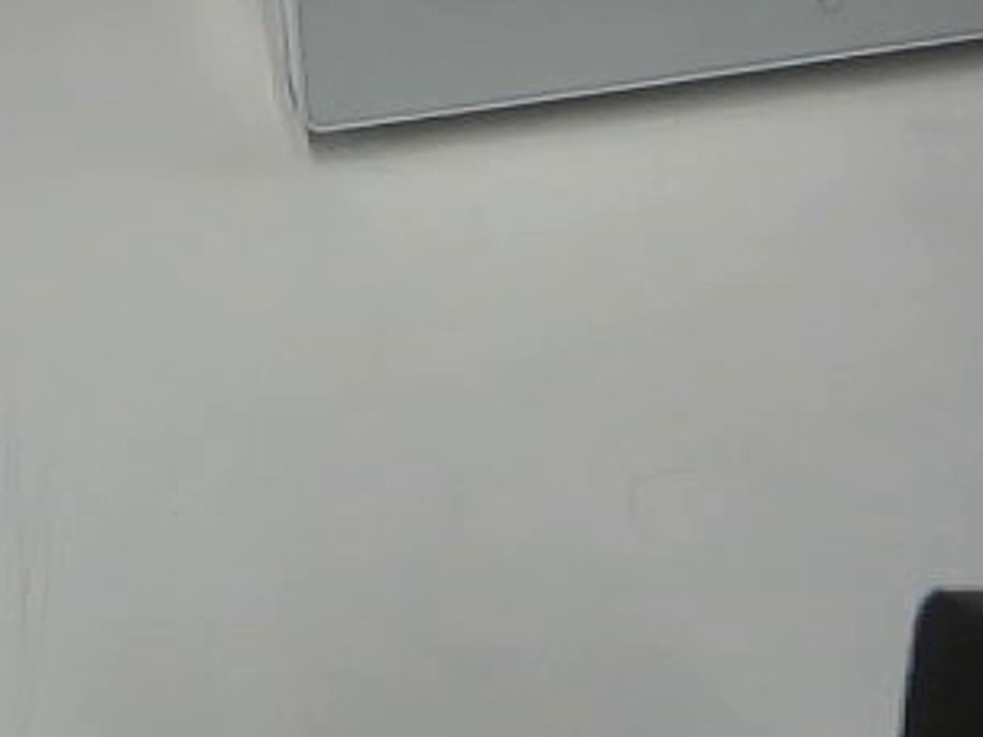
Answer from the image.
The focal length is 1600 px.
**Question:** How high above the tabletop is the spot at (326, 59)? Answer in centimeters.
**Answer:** 4.7cm

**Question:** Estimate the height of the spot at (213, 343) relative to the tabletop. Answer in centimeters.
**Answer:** 0.0cm

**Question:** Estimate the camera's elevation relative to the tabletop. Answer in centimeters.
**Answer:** 36.7cm

